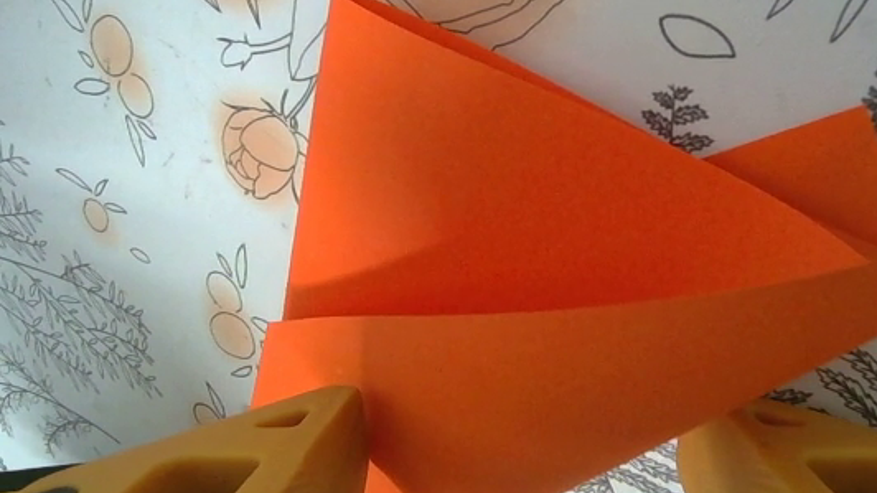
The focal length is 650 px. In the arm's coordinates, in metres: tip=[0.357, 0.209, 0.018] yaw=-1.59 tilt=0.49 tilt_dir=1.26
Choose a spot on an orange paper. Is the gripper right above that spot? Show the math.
Orange paper: at (544, 289)
Where the gripper would land: (533, 417)
Gap right in the picture ≈ 0.002 m
Gap up in the picture ≈ 0.021 m
Picture right, in the arm's axes = (cos(yaw), sin(yaw)) = (cos(-1.59), sin(-1.59)) = (-0.019, -1.000)
Picture up, in the arm's axes = (-sin(yaw), cos(yaw)) = (1.000, -0.019)
Move = gap right × picture right + gap up × picture up = 0.002 × (-0.019, -1.000) + 0.021 × (1.000, -0.019) = (0.021, -0.002) m
Target = tip + move = (0.357, 0.209) + (0.021, -0.002) = (0.378, 0.207) m
Distance to move = √(0.021² + (-0.002)²) = 0.021 m
Lined up (within 0.02 m)? 0.021 ≥ 0.02, so no
